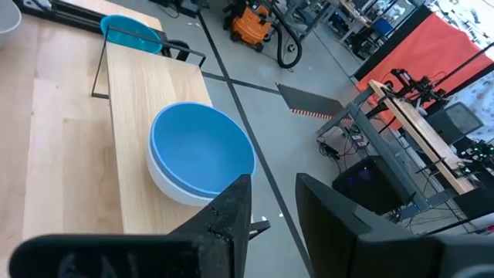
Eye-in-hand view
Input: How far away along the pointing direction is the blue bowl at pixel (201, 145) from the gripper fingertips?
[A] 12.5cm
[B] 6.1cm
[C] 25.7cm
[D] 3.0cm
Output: [C] 25.7cm
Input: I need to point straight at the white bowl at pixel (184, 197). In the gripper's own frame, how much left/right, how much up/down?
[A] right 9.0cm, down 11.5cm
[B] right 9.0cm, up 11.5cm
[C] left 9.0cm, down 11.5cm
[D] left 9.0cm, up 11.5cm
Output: [C] left 9.0cm, down 11.5cm
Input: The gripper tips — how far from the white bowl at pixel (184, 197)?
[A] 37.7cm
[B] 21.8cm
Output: [B] 21.8cm
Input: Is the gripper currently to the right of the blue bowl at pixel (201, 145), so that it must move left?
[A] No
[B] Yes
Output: [B] Yes
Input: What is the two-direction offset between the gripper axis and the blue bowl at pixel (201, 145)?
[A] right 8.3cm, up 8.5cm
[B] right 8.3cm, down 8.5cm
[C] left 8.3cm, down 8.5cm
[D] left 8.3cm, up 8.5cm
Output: [C] left 8.3cm, down 8.5cm
